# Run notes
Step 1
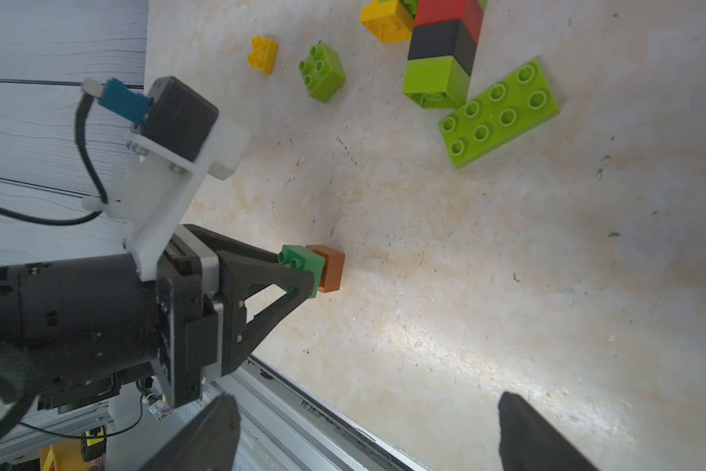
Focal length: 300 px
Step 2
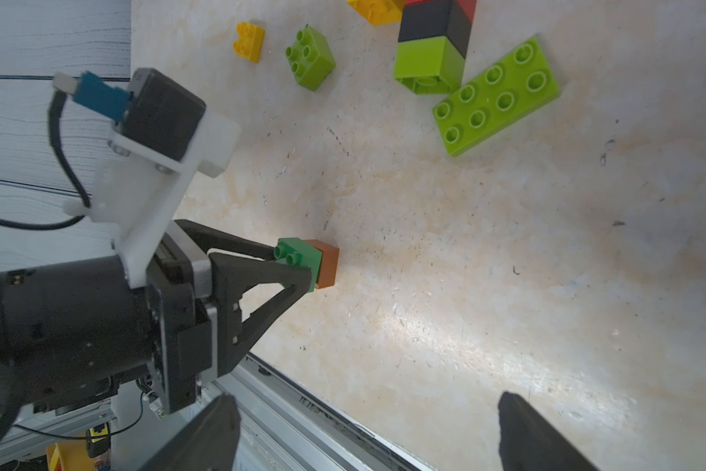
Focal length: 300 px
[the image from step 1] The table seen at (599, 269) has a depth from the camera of 6.2 in.
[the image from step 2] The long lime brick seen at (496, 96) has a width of 1.3 in.
